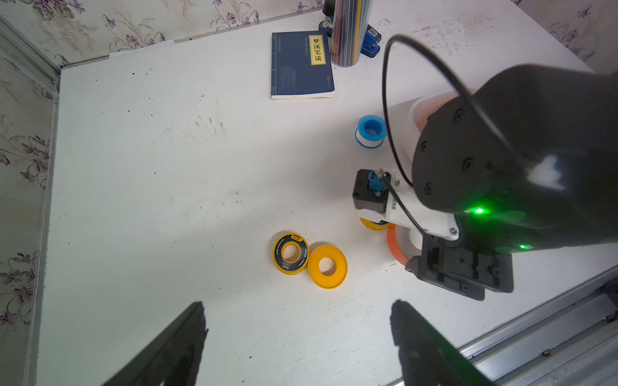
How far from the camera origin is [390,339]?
289 millimetres

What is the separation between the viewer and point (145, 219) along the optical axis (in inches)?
13.68

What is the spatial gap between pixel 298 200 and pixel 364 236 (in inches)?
4.65

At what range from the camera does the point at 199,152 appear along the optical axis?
1.294ft

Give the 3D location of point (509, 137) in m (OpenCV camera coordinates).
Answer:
(0.083, -0.020, 0.088)

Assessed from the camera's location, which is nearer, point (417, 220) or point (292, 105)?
point (417, 220)

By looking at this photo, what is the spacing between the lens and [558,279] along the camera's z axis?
1.047ft

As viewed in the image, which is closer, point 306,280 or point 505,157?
point 505,157

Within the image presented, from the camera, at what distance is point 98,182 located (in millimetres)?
371

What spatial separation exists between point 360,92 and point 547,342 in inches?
18.28

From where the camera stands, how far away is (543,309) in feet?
0.998

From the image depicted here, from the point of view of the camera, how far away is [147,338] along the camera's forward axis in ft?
0.941

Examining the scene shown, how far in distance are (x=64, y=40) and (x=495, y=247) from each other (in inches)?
31.92

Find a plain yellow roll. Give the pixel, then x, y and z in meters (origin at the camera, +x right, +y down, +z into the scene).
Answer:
(327, 266), at (0.032, 0.106, 0.321)

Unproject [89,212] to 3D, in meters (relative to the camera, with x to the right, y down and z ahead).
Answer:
(-0.351, 0.034, 0.351)

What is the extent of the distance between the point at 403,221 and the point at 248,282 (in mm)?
230

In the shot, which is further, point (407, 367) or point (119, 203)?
point (119, 203)

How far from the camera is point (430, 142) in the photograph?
0.133 m
